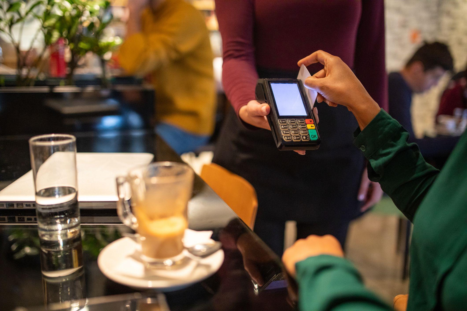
Question: How far does the glass coffee mug seen at (157,209) extend at its longest, in mm? Return JSON.
Answer: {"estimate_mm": 113}

Question: How distant is the glass coffee mug seen at (157,209) from the metal spoon seen at (192,250), in mm? Return JSON.
Answer: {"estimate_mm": 65}

Question: How much distance separates the camera from the white saucer seen at (144,277), in mm? Return JSON.
Answer: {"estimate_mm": 574}

